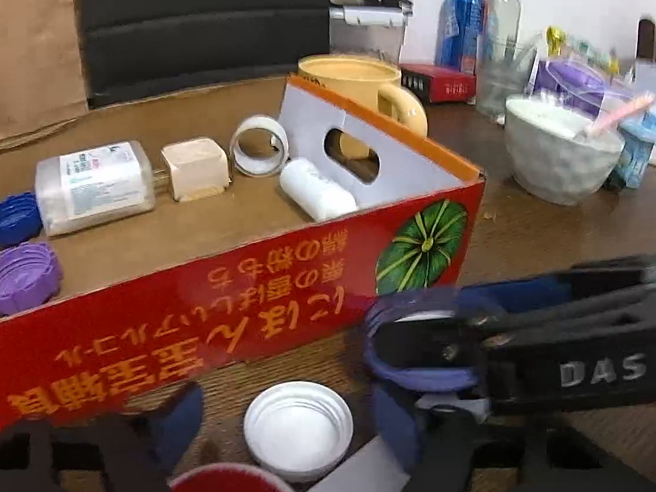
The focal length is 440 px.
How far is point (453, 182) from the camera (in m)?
0.22
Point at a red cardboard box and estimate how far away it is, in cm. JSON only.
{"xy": [179, 290], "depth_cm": 15.1}
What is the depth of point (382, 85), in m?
0.33
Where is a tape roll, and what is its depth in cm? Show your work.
Location: (248, 164)
Opposite edges: (259, 115), (259, 176)
Size in the image = 176 - 115 = 61 px
True size: about 4.9 cm
Depth = focal length * true size / size in the image = 440 * 4.9 / 61 = 35.3 cm
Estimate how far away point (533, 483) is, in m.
0.06
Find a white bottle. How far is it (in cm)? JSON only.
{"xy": [503, 21], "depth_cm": 52.7}
